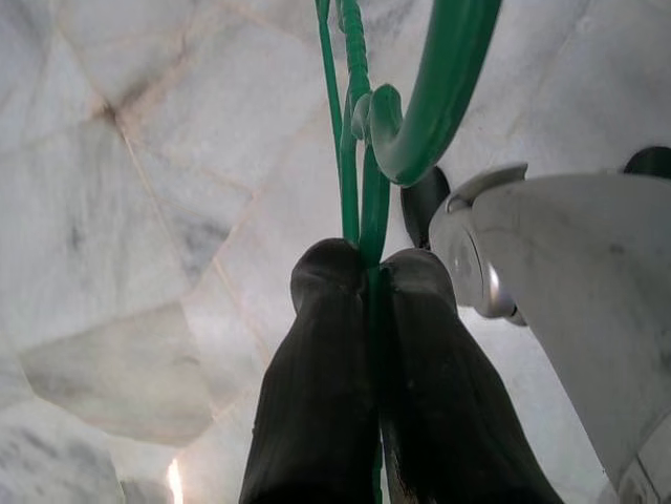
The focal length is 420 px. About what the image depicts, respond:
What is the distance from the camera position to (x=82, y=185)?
687 millimetres

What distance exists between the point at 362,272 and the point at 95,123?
0.719 metres

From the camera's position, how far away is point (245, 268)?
67.7 cm

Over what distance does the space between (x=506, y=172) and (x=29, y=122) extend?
2.420 ft

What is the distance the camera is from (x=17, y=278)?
74.6cm

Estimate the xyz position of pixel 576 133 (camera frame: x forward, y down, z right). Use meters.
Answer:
(0.573, -0.164, 0.325)

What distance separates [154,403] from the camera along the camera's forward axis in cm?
76.1

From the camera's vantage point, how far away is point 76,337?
0.752 meters

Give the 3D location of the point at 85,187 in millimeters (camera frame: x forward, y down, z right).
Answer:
(687, -110, -408)

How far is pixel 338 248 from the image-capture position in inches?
3.76

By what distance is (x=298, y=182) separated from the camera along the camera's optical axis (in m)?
0.638

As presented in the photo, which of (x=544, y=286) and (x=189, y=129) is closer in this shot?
(x=544, y=286)

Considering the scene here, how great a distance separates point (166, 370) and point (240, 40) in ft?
1.799

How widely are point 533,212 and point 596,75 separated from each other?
49.8cm

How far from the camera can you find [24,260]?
0.735 m

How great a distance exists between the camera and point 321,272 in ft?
0.290

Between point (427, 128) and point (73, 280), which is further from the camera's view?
point (73, 280)

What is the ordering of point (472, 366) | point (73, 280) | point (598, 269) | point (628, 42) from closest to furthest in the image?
point (472, 366)
point (598, 269)
point (628, 42)
point (73, 280)

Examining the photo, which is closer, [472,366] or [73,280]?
[472,366]

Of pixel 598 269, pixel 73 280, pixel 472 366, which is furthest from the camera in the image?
pixel 73 280

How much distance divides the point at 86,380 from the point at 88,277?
0.199 m

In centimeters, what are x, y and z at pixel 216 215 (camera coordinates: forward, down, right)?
(66.6, -6.1, -18.7)

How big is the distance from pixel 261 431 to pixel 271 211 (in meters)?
0.604
